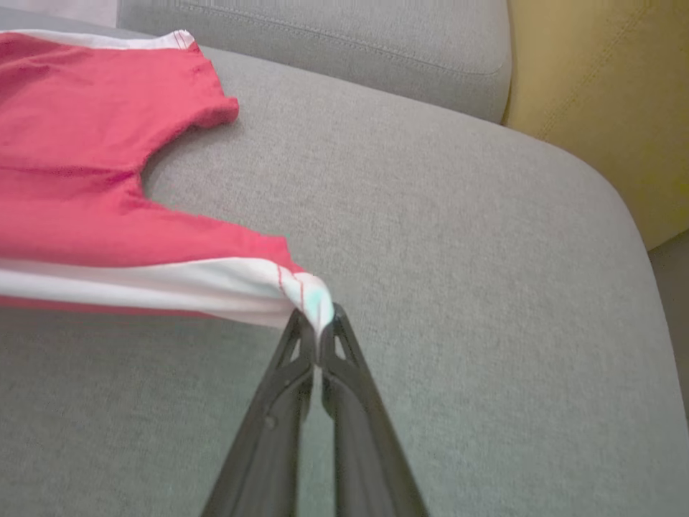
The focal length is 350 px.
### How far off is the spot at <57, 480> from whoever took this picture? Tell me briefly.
The spot at <57, 480> lies at roughly 14.6 cm from the camera.

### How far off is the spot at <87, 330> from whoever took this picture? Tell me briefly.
The spot at <87, 330> lies at roughly 18.3 cm from the camera.

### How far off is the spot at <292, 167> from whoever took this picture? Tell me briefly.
The spot at <292, 167> lies at roughly 28.6 cm from the camera.

